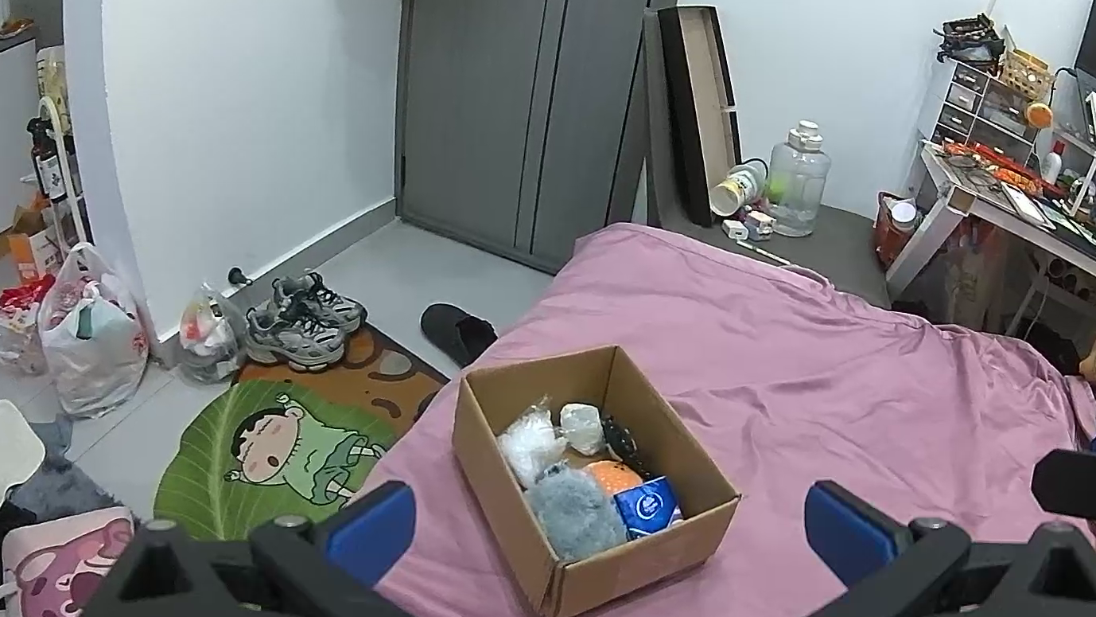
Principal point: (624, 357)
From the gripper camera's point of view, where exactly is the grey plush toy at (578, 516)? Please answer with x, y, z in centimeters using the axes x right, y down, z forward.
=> (-2.4, 12.2, 41.3)
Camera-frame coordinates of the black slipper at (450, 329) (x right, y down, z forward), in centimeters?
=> (-37.4, -3.8, 134.5)
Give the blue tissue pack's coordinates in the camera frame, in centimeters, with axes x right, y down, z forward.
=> (3.2, 13.7, 48.4)
